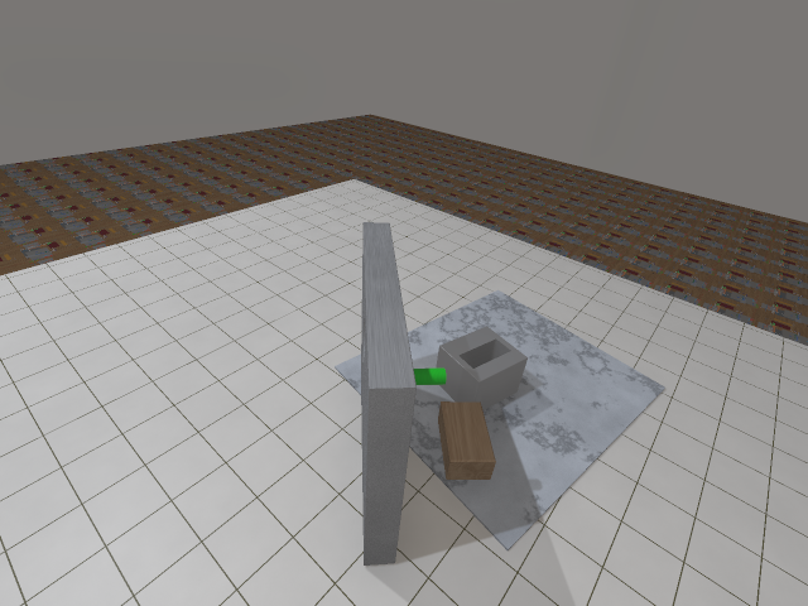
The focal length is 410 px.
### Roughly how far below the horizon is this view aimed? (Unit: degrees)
34 deg

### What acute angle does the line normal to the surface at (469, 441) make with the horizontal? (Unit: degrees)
90 deg

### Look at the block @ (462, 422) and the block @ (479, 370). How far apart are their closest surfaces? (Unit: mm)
4 millimeters

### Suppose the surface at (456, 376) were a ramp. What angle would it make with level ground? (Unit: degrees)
90 deg

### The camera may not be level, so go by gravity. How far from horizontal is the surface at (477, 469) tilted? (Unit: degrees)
90 deg

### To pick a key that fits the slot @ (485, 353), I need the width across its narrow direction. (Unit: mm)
24 millimeters

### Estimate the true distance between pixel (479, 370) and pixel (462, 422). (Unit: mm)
57 millimeters

